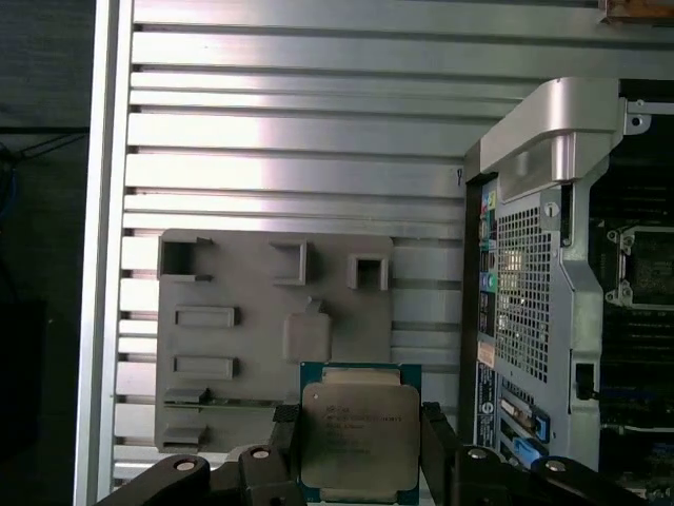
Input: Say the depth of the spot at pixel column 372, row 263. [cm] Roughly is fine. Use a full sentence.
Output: The spot at pixel column 372, row 263 lies at roughly 36 cm from the camera.
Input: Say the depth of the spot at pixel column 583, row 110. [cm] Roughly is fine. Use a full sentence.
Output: In this image, the depth of the spot at pixel column 583, row 110 is roughly 23 cm.
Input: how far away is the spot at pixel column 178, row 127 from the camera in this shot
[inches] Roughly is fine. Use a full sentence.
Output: The spot at pixel column 178, row 127 is at a depth of 16 in.
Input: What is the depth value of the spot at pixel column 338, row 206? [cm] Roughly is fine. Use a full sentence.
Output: From where the picture was taken, the spot at pixel column 338, row 206 is about 40 cm away.
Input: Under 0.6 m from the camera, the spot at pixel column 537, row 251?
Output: yes
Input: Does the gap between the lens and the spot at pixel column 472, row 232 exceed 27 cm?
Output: yes
